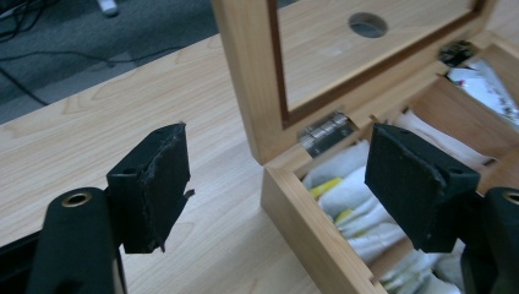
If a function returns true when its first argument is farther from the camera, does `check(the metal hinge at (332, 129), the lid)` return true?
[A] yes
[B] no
[B]
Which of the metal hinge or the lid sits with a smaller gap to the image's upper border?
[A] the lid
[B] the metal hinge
[A]
